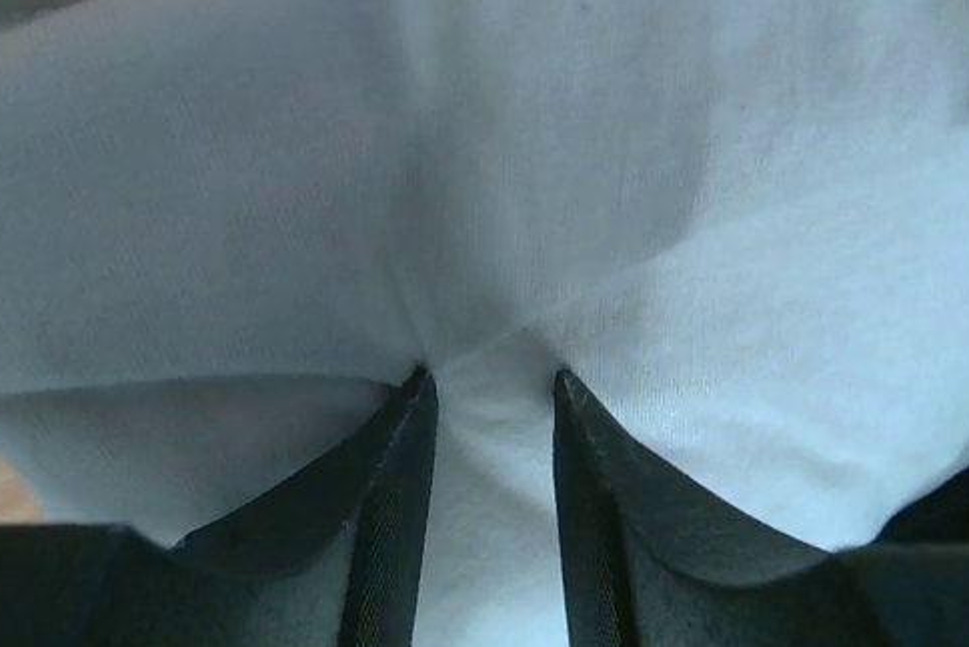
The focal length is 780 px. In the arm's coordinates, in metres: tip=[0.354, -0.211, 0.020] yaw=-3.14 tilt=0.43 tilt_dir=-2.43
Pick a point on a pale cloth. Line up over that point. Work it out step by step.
Pale cloth: pixel (505, 103)
Spot straight below the gripper: (490, 395)
Error right in the picture ≈ 0.002 m
Error up in the picture ≈ 0.057 m
Picture right, in the arm's axes = (cos(yaw), sin(yaw)) = (cos(-3.14), sin(-3.14)) = (-1.000, -0.002)
Picture up, in the arm's axes = (-sin(yaw), cos(yaw)) = (0.002, -1.000)
Move = error right * picture right + error up * picture up = 0.002 * (-1.000, -0.002) + 0.057 * (0.002, -1.000) = (-0.002, -0.057) m
Goal = tip + move = (0.354, -0.211) + (-0.002, -0.057) = (0.352, -0.268) m
Length of the move = sqrt((-0.002)^2 + (-0.057)^2) = 0.057 m
Lined up to begin with (within 0.02 m)? 0.057 >= 0.02, so no
